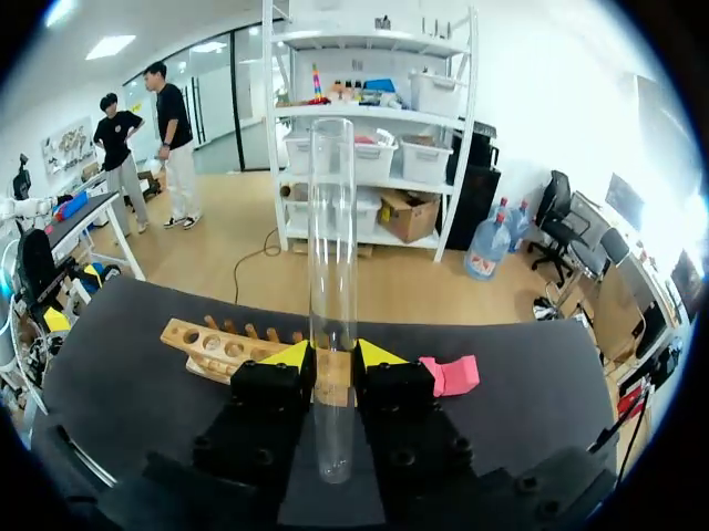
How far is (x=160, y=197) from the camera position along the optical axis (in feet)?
8.79

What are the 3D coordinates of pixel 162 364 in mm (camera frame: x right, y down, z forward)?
(-274, 165, 254)

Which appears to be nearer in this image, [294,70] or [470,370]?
[470,370]

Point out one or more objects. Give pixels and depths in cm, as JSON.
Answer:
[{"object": "block", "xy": [449, 374], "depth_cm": 25.1}, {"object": "test tube", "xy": [332, 243], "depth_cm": 9.8}, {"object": "rack", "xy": [227, 349], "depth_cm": 21.5}]

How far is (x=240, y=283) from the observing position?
1463mm

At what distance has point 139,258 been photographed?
1631mm

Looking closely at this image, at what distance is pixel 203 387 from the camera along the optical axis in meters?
0.24

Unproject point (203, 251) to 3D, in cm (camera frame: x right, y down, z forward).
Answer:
(-114.1, -4.9, 172.0)

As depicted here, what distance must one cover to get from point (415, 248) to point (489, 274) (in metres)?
0.61

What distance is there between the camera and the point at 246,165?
323.4cm

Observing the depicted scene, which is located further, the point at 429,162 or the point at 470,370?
the point at 429,162

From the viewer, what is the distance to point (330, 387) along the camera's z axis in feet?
0.30

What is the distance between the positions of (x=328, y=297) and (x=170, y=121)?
2145 mm

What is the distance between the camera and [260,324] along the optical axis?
1.098ft

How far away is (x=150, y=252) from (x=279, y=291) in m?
1.49

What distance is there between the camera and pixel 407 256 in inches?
66.02

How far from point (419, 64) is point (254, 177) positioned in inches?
99.83

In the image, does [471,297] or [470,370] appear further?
[471,297]
